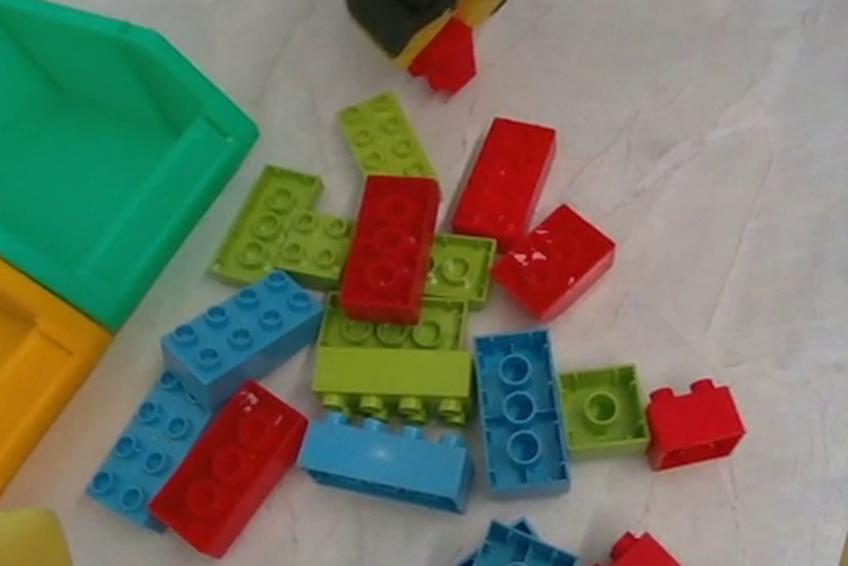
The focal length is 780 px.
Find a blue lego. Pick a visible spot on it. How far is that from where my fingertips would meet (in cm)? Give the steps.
Where the fingertips would meet: at (454, 550), depth ≈ 9.3 cm
Blue lego: at (355, 456), depth ≈ 29.5 cm
Forward = object depth − fingertip depth = 29.5 − 9.3 = 20.2 cm
Right of the fingertips ≈ -3.6 cm
Down from the fingertips ≈ 4.1 cm
Total distance = √(forward² + right² + down²) = √(20.2² + (-3.6)² + 4.1²) = 20.9 cm
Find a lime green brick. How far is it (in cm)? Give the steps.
Position in the image: (606, 421)
Edges: (599, 368), (609, 454)
Size in pixels = √((609 − 599)² + (454 − 368)²) = 87 px
Real size ≈ 3.4 cm
Distance from the camera = focal length × real size ÷ size in pixels = 780 × 3.4 ÷ 87 = 30.5 cm
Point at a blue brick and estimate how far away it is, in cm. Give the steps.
Position in the image: (247, 334)
Edges: (180, 379), (306, 294)
Size in pixels = √((306 − 180)² + (379 − 294)²) = 152 px
Real size ≈ 6.4 cm
Distance from the camera = focal length × real size ÷ size in pixels = 780 × 6.4 ÷ 152 = 32.8 cm
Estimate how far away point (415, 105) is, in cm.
41.6
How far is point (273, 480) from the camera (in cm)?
31.6
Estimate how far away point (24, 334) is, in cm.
37.2
